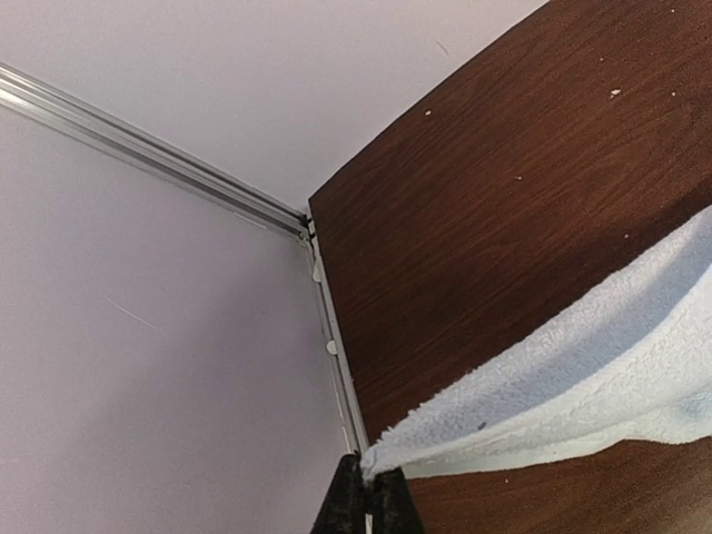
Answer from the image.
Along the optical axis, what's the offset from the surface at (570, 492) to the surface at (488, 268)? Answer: 100 millimetres
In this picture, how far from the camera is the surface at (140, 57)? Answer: 301 millimetres
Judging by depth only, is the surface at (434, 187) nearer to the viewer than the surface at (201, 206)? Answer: yes
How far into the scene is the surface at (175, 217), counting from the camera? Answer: 382 millimetres
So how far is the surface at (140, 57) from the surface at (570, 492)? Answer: 547 millimetres
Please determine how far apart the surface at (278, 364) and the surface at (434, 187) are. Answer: 248 millimetres
